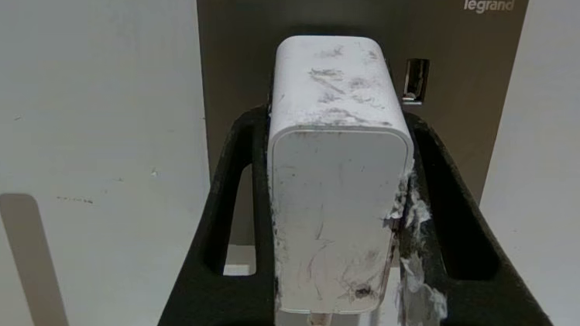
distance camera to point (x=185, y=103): 16 cm
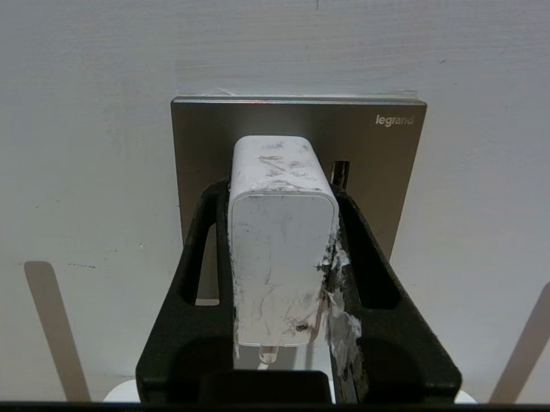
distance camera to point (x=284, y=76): 14 cm
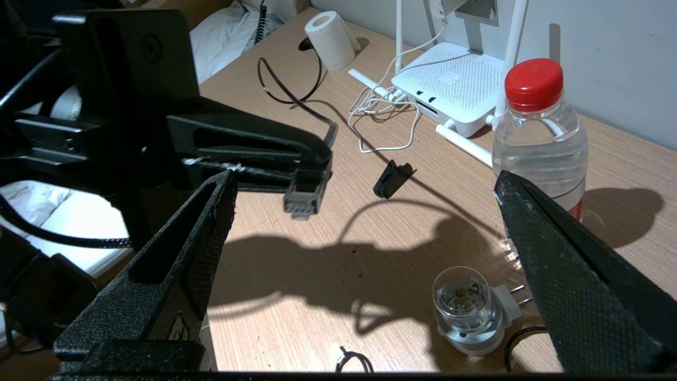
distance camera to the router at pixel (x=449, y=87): 51 cm
